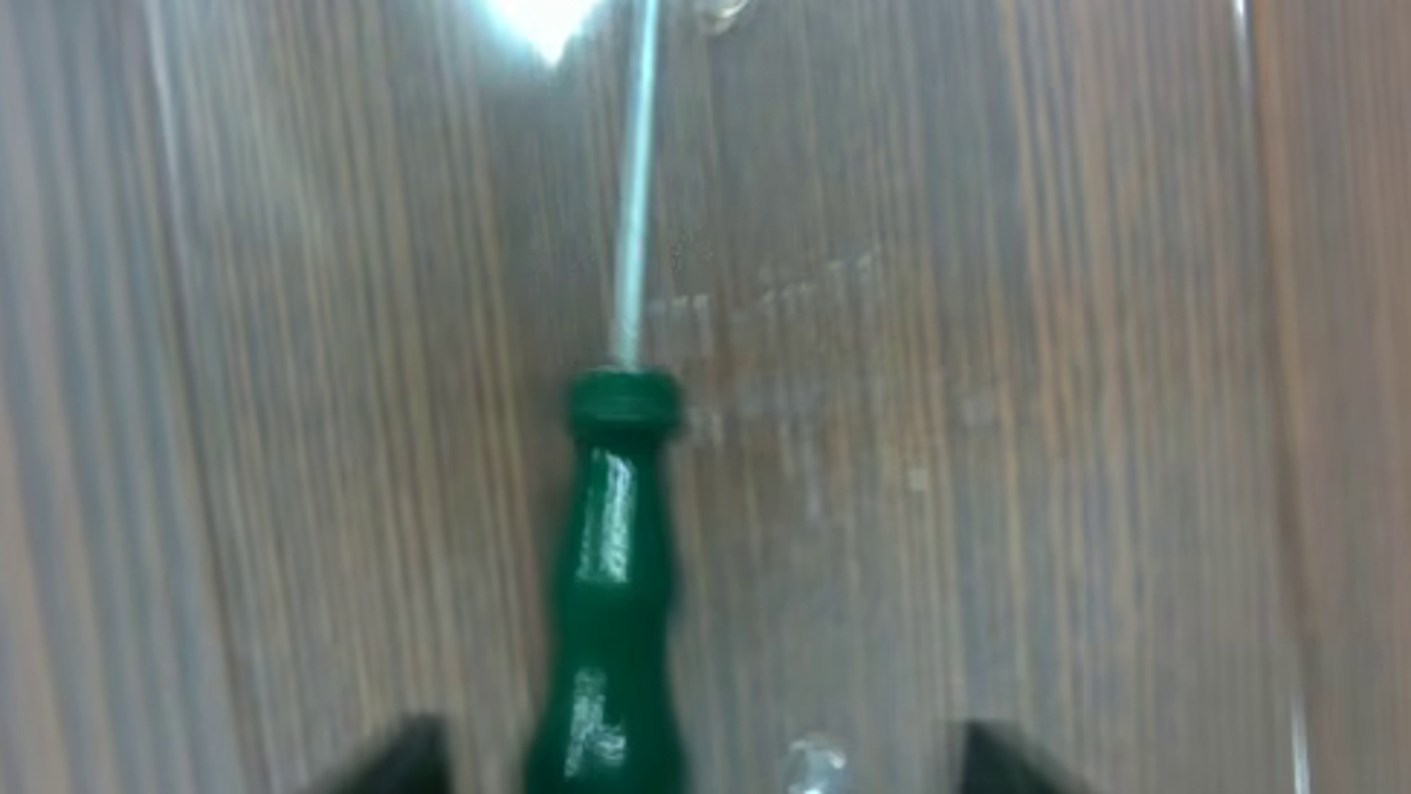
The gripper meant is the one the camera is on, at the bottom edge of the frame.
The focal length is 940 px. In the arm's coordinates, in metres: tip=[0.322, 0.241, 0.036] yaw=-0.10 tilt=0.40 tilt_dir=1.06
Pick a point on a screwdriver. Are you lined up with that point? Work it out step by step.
Screwdriver: at (606, 754)
Spot straight below the gripper: (660, 655)
Offset right in the image ≈ -0.008 m
Offset up in the image ≈ -0.012 m
Image right, in the arm's axes = (cos(yaw), sin(yaw)) = (cos(-0.10), sin(-0.10)) = (0.995, -0.100)
Image up, in the arm's axes = (-sin(yaw), cos(yaw)) = (0.100, 0.995)
Move = offset right × image right + offset up × image up = -0.008 × (0.995, -0.100) + (-0.012) × (0.100, 0.995) = (-0.009, -0.011) m
New position = tip + move = (0.322, 0.241) + (-0.009, -0.011) = (0.313, 0.230) m
Distance to move = √((-0.009)² + (-0.011)²) = 0.014 m
Lined up (within 0.02 m)? 0.014 < 0.02, so yes
